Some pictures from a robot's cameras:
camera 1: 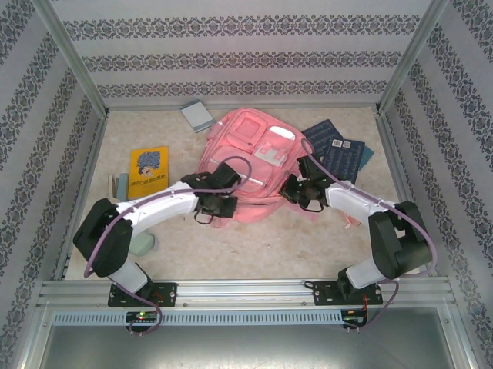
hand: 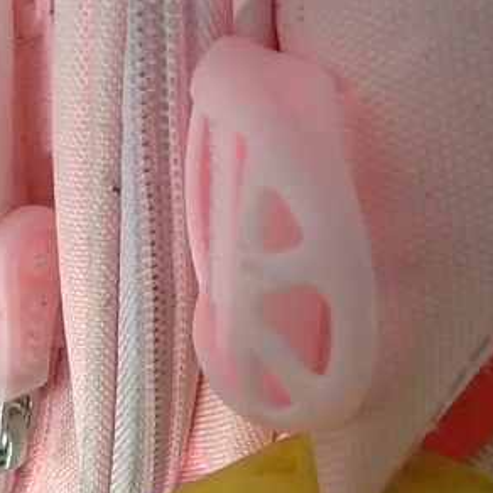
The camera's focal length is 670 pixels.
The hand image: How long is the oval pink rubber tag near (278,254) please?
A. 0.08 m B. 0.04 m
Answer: B
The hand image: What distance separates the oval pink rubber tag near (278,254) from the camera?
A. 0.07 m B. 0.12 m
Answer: A
